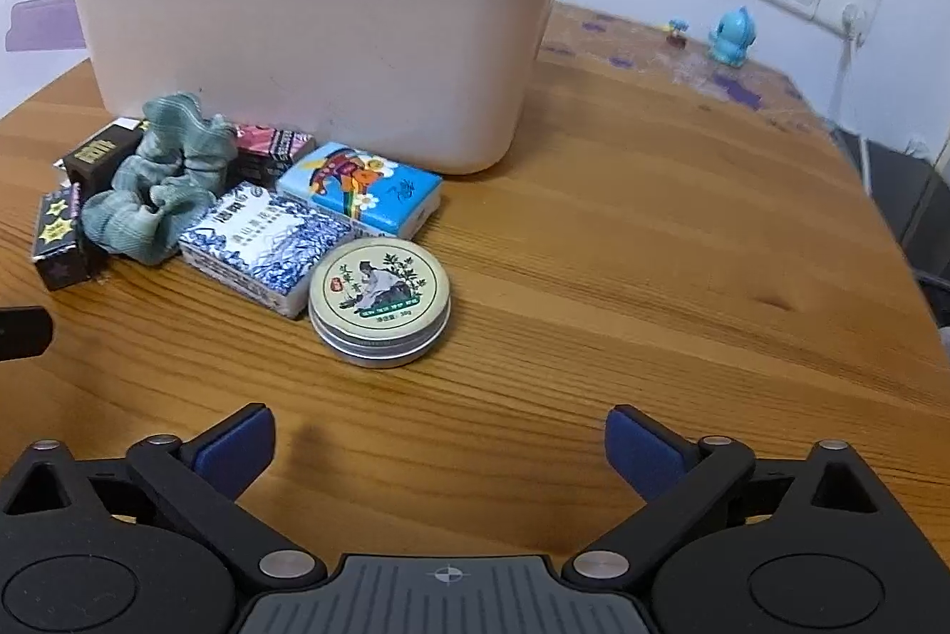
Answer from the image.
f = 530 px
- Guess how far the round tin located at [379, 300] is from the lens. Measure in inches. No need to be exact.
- 8in.
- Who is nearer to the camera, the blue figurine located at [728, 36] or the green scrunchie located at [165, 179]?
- The green scrunchie.
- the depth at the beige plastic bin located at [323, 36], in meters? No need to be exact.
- 0.22m.
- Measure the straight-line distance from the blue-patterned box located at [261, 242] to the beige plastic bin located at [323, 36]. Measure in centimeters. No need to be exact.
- 10cm.
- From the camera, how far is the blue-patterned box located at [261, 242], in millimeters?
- 206mm.
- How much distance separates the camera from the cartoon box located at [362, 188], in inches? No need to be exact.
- 9in.
